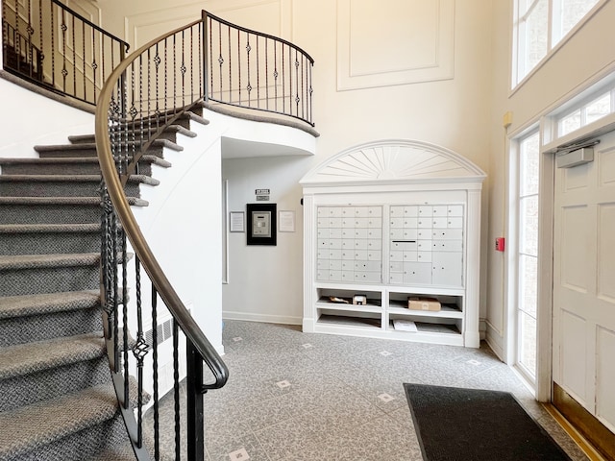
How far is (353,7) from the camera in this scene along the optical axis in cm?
397

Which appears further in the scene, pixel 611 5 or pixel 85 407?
pixel 611 5

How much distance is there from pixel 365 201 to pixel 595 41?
7.36ft

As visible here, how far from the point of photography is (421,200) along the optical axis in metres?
3.45

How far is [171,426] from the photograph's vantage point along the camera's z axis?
199 cm

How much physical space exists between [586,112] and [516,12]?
1.58 m

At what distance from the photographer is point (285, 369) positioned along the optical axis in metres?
2.84

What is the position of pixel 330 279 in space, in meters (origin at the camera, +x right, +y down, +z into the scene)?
(0.28, 0.61, 3.74)

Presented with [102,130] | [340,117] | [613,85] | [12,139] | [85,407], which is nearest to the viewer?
[85,407]

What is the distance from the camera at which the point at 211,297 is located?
3.03 m

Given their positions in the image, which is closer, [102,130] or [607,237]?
[102,130]

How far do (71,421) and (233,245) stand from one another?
3.38 m

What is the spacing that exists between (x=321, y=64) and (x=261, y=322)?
3.71m

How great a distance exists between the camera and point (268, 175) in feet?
14.1

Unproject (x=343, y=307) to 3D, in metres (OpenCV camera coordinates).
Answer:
(0.45, 0.96, 3.72)

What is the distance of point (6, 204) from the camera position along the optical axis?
78.1 inches

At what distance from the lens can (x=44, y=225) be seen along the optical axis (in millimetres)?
1808

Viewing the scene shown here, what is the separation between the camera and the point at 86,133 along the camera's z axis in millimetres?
3201

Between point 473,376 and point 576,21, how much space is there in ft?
9.41

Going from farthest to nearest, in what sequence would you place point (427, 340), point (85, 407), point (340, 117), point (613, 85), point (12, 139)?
point (340, 117) → point (427, 340) → point (12, 139) → point (613, 85) → point (85, 407)

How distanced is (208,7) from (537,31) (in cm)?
423

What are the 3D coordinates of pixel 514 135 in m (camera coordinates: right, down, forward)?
(1.97, -0.90, 2.85)

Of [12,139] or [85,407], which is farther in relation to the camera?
[12,139]
